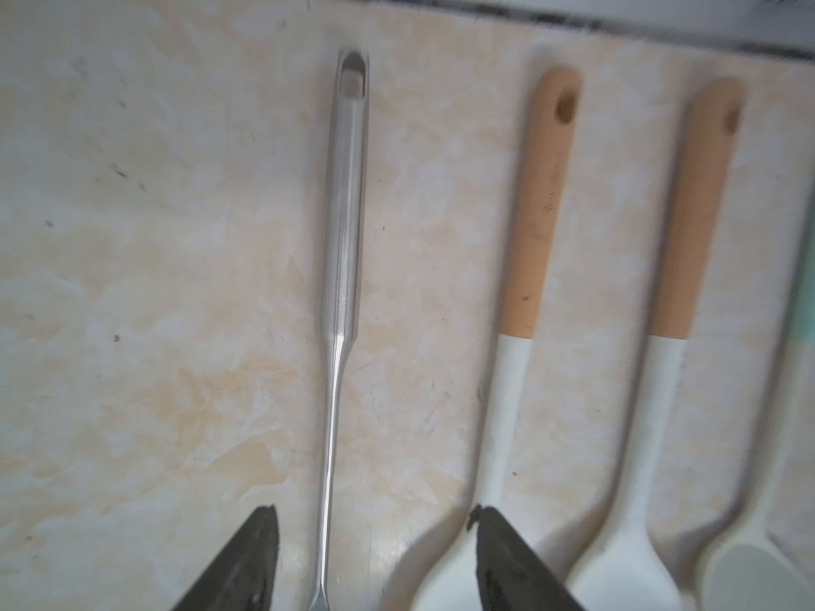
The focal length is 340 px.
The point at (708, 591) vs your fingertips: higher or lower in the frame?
lower
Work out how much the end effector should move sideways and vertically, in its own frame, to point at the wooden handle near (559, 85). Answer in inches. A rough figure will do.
right 4; up 4
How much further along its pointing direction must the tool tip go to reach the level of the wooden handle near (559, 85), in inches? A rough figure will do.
5
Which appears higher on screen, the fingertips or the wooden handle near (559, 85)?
the wooden handle near (559, 85)
